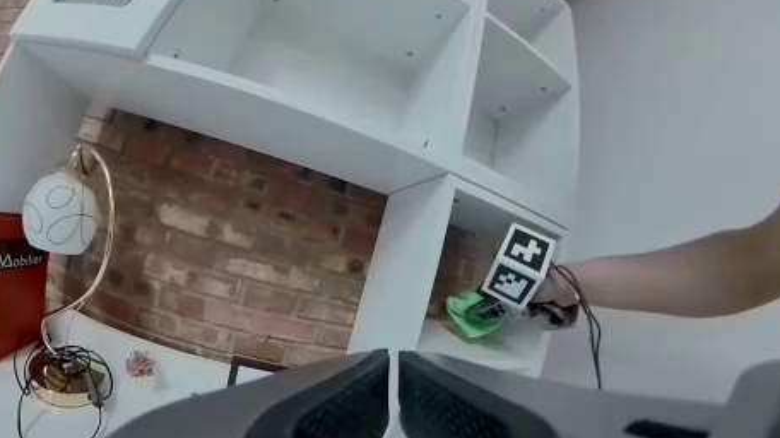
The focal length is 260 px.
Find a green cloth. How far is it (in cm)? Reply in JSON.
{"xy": [459, 307], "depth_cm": 45.3}
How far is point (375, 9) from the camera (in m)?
0.425
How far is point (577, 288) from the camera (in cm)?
28.2
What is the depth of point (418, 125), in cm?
45.3
